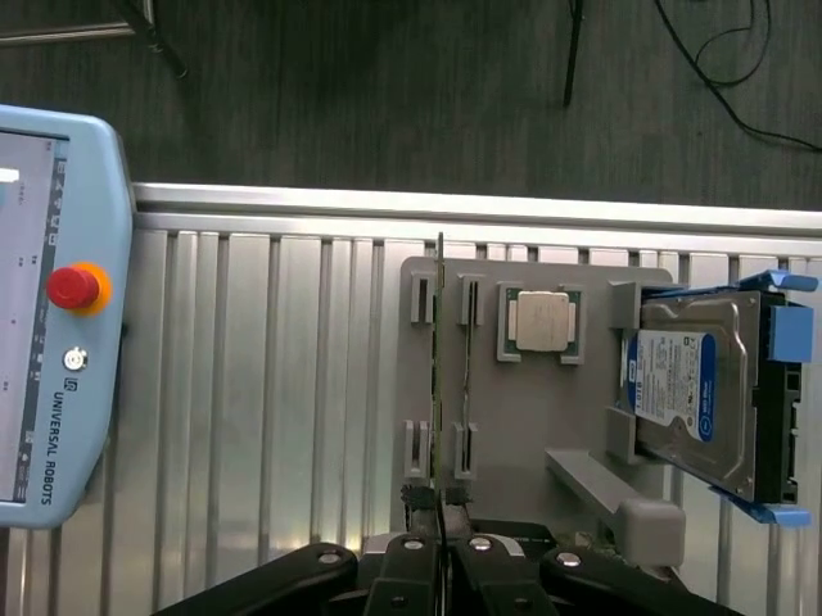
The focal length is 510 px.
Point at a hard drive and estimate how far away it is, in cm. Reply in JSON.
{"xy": [709, 397], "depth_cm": 26.9}
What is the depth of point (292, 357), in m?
0.39
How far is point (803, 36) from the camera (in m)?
1.29
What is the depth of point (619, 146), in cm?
125.9
